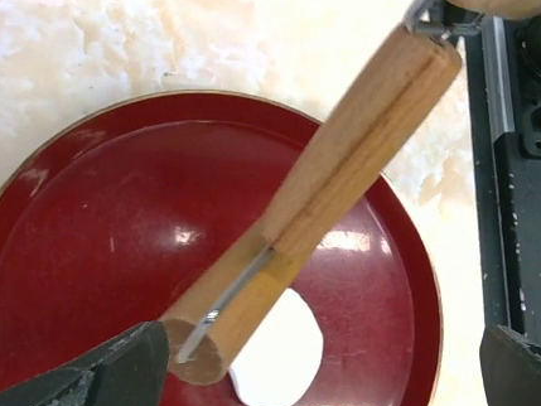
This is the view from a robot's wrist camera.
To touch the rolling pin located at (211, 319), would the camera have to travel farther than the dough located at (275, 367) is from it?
no
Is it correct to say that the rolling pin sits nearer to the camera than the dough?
yes
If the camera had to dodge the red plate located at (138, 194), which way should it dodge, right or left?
right
